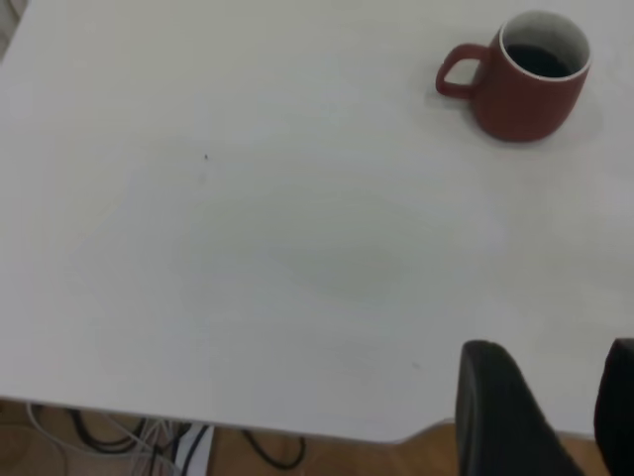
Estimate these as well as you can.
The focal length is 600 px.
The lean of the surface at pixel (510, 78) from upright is 3 degrees.
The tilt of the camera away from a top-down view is 27 degrees.
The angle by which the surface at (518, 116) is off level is 90 degrees.
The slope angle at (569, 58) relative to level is 69 degrees.
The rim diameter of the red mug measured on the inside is 0.074 m.
